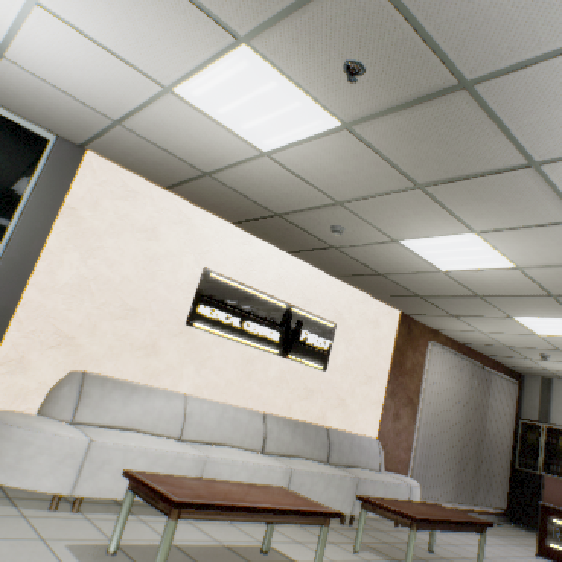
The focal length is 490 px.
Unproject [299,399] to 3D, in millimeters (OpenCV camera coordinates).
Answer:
(297, 1689, 7198)

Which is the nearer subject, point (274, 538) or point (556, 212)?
point (556, 212)

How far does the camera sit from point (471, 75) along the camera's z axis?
272cm

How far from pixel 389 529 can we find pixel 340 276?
3610 mm

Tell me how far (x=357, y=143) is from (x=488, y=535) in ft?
25.4

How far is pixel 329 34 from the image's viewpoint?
2.73 meters

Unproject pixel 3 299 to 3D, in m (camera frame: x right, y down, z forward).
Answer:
(-2.59, 0.15, 4.87)

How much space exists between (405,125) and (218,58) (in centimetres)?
138

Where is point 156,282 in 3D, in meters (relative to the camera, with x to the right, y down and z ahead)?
(-1.43, -0.01, 5.85)

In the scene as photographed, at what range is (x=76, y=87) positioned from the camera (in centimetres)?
412

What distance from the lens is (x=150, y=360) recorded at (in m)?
5.79

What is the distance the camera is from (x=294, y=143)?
4071 millimetres

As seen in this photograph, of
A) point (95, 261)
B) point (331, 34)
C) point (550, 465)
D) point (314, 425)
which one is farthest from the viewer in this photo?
point (550, 465)

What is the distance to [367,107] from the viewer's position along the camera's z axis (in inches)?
130

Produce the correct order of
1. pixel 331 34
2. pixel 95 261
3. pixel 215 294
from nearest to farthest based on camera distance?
pixel 331 34 < pixel 95 261 < pixel 215 294

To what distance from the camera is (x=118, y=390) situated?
5.35 m

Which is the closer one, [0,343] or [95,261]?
[0,343]

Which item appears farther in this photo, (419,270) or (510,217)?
(419,270)

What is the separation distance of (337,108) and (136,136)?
7.26 ft

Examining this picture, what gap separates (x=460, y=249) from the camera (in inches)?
207

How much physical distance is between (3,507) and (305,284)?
4.40 metres

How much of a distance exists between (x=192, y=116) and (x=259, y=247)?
2916 mm

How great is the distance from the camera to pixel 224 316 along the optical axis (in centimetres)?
632
